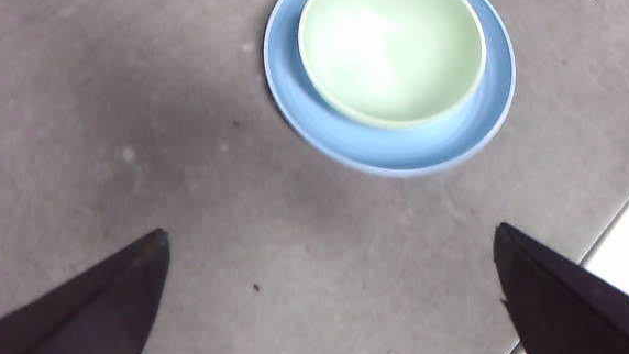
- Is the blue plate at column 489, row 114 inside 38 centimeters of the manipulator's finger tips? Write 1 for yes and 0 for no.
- 1
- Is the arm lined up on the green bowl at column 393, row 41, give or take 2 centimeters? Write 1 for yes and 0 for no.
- 0
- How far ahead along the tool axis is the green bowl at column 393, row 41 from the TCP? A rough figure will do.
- 31 centimeters
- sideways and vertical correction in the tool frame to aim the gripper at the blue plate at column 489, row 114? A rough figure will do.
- 12 centimeters right; 6 centimeters down
